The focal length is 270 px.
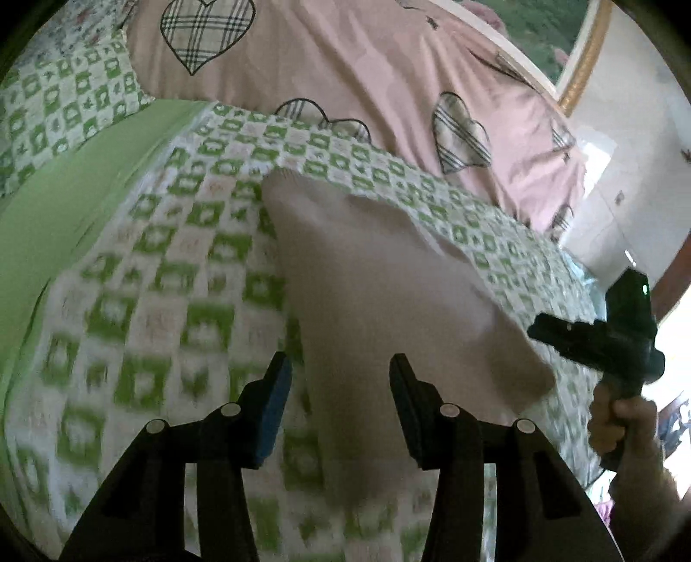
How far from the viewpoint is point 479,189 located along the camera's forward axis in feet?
2.017

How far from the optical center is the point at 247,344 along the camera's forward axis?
0.197 meters

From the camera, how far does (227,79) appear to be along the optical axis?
35.4cm

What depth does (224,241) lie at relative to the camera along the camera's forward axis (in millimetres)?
254

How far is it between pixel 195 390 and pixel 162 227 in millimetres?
179

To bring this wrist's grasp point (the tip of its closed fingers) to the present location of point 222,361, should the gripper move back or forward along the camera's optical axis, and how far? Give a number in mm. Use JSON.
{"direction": "forward", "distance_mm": 49}

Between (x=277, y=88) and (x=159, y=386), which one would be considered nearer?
(x=159, y=386)

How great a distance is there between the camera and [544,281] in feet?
1.620

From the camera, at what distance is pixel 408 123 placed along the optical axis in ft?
1.597

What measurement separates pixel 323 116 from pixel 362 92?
0.312 ft

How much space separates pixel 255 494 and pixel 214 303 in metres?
0.152

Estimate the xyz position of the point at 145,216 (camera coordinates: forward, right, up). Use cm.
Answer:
(22.9, -21.6, 8.1)

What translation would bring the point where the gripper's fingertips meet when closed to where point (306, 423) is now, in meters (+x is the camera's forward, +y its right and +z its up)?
(0.043, -0.024, -0.061)

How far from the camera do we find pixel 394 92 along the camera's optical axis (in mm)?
428

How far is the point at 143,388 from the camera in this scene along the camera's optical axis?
0.137 m

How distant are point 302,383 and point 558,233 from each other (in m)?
1.030

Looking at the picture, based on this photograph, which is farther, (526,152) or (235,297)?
(526,152)

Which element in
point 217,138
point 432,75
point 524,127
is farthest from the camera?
point 524,127

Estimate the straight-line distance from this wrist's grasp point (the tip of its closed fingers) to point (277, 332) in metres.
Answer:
0.099

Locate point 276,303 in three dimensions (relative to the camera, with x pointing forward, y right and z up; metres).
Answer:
(0.233, -0.057, -0.012)

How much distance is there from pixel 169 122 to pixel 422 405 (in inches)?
20.60

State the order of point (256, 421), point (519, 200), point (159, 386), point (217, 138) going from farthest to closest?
point (519, 200)
point (217, 138)
point (159, 386)
point (256, 421)

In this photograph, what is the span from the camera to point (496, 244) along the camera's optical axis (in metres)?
0.498

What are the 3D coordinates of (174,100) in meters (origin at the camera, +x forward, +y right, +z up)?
(0.356, -0.336, 0.383)

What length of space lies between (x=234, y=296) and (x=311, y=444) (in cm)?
13.7

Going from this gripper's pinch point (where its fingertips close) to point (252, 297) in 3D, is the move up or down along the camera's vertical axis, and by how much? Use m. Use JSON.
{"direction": "up", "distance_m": 0.028}

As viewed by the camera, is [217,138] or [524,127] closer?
[217,138]
